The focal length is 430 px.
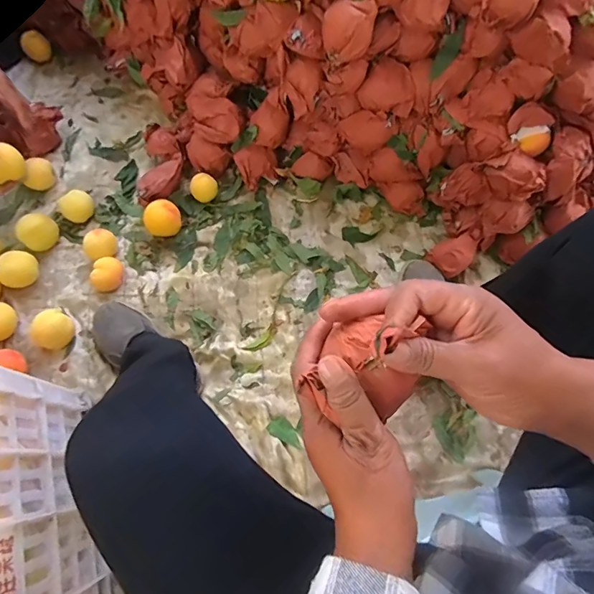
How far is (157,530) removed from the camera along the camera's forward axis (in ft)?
1.14

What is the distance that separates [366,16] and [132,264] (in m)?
0.60

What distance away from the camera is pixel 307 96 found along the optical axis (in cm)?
78.8

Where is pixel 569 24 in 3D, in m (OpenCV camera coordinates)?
(0.431, -0.431, 0.674)

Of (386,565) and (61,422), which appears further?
(61,422)

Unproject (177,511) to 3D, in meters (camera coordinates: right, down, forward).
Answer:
(-0.101, 0.182, 0.362)

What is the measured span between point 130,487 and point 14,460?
0.28m

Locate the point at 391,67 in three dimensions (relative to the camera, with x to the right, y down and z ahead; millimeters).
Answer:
(173, -421, 782)

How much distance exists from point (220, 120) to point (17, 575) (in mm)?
777

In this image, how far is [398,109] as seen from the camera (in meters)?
0.81

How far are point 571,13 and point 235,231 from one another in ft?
2.20

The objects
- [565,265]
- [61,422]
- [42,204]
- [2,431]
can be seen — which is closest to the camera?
[565,265]

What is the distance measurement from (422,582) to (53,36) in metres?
1.27

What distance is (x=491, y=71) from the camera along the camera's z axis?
757 mm

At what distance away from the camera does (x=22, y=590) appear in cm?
47.4

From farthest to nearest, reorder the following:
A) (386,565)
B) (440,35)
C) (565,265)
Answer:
(440,35) > (565,265) > (386,565)

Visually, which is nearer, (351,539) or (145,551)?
(351,539)

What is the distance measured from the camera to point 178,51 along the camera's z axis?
0.84 meters

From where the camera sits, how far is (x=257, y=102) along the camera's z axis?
913mm

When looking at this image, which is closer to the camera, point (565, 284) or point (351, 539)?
point (351, 539)

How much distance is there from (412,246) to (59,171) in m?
0.78

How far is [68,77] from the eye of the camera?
3.344 ft

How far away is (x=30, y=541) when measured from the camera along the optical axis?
20.15 inches
